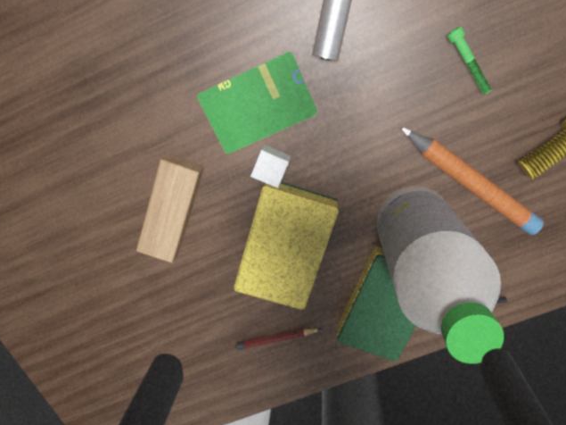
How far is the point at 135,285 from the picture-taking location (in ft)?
1.484

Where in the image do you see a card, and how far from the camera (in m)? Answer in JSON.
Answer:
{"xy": [258, 103], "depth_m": 0.386}

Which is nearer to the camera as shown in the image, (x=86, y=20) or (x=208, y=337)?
(x=86, y=20)

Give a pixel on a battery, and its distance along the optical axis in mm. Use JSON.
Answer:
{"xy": [332, 28], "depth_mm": 343}

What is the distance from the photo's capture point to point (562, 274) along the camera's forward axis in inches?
16.27

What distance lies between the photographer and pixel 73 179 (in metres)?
0.422

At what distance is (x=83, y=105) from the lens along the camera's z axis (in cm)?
40.0

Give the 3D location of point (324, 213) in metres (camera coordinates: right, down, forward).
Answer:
(0.035, 0.001, 0.382)

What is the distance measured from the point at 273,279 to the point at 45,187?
215mm

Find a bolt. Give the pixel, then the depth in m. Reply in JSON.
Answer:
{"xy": [469, 58], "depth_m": 0.351}

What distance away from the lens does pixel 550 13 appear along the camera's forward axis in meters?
0.344

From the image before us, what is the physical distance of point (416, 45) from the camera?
361mm

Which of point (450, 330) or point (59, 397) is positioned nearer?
point (450, 330)

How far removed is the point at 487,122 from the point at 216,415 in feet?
1.290

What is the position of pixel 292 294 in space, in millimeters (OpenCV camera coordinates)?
(9, 72, 409)

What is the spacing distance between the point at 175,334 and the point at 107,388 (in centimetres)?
10.1

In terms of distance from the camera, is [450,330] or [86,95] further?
[86,95]

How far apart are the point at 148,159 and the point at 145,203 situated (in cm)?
4.0

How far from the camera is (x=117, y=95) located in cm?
39.5

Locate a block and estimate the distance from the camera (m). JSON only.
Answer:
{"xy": [270, 166], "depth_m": 0.379}

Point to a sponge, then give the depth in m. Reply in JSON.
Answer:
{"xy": [286, 244], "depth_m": 0.394}

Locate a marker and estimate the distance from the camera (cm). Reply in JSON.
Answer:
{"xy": [476, 182], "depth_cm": 37.6}

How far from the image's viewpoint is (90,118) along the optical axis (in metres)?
0.403
